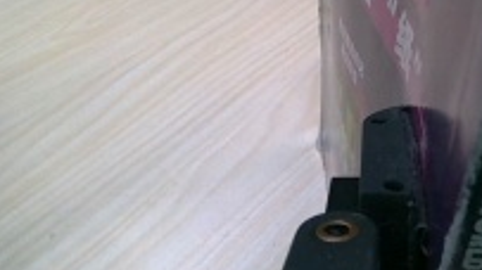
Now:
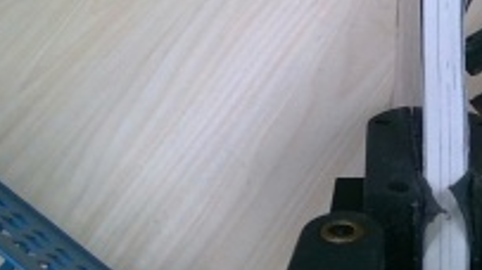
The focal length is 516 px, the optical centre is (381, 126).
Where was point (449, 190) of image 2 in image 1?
moved
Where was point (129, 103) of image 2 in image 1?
[63, 116]
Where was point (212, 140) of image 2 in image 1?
[147, 158]
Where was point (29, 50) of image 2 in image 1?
out of view
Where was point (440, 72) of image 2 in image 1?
moved
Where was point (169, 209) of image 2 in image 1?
[74, 223]
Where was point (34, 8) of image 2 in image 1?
out of view
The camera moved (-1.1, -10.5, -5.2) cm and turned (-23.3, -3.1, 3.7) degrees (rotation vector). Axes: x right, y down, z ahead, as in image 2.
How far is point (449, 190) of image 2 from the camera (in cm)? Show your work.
Match in image 1: it moved, so can't triangulate
Depth by eye ≈ 8.5 cm
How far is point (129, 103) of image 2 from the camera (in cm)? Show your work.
Match in image 1: (63, 116)
Lens distortion: small
With the camera's turn undone = (63, 116) rotated by (23.3, 3.1, -3.7) degrees = (68, -82)
Disparity in y = -82 - 103 = -185 px
Pixels from centre = -82 - 126 = -208 px
Depth = (focal length · move down - pixels from centre · move ahead) / disparity = (516 · (-10.5) - (-208) · (-5.2)) / (-185) = (-5418 - 1081.6) / (-185) = -6499.6 / (-185) = 35.1 cm
